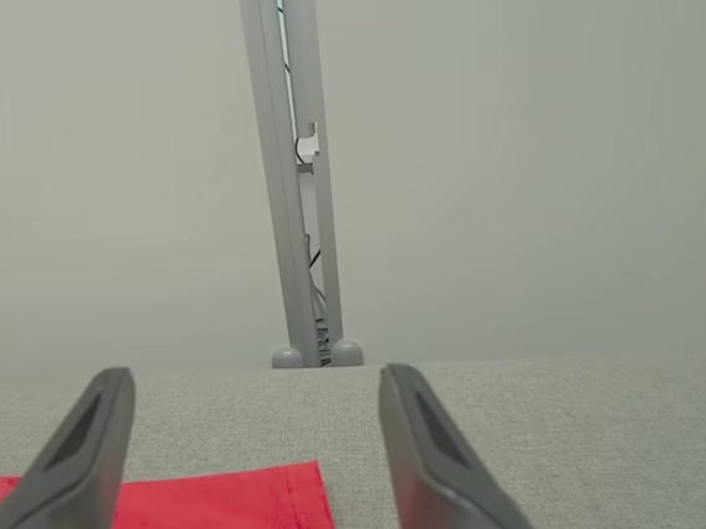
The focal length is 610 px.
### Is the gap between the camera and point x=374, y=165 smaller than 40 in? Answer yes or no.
yes

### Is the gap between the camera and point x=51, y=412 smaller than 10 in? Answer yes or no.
no

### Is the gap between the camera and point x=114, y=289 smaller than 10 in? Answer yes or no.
no

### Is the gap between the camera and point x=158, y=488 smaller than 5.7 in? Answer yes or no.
no

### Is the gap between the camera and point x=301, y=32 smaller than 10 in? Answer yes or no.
no

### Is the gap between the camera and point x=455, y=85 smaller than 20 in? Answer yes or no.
no

